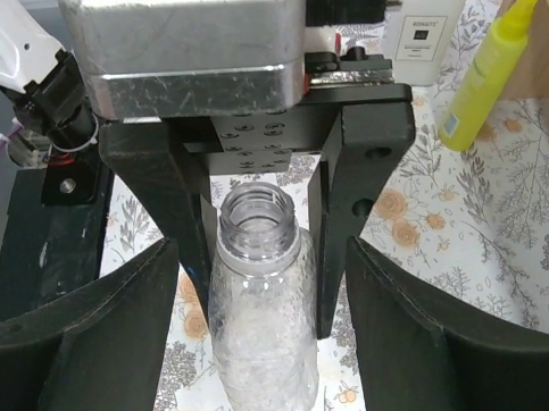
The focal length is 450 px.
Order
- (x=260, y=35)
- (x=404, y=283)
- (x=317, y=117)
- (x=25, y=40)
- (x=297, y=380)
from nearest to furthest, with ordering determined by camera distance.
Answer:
(x=260, y=35), (x=404, y=283), (x=317, y=117), (x=297, y=380), (x=25, y=40)

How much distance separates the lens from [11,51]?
0.412m

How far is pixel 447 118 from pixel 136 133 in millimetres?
473

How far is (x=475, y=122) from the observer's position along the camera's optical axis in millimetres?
501

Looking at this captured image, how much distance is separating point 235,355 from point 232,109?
136mm

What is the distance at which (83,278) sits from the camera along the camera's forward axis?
0.507 metres

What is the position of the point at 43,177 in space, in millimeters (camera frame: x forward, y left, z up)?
(565, 297, 36)

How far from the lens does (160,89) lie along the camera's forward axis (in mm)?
80

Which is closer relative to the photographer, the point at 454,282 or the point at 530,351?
the point at 530,351

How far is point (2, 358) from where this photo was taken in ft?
0.167

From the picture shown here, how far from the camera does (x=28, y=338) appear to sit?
0.067 m

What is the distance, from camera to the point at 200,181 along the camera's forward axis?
0.570 feet

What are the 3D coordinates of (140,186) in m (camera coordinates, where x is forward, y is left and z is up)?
(0.145, 0.044, 0.006)

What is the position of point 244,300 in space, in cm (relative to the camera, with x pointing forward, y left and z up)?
(17.9, 1.2, -3.8)

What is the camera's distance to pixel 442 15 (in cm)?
48.5

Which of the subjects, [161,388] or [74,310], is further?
[161,388]

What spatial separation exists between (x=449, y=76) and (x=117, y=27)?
607 millimetres

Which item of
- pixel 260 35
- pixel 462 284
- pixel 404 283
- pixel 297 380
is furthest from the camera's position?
pixel 462 284

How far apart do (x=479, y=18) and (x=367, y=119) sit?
631mm

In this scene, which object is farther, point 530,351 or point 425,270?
point 425,270

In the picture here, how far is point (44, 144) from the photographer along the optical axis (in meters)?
0.578

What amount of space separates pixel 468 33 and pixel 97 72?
2.212ft

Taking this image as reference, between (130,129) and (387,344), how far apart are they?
92 mm
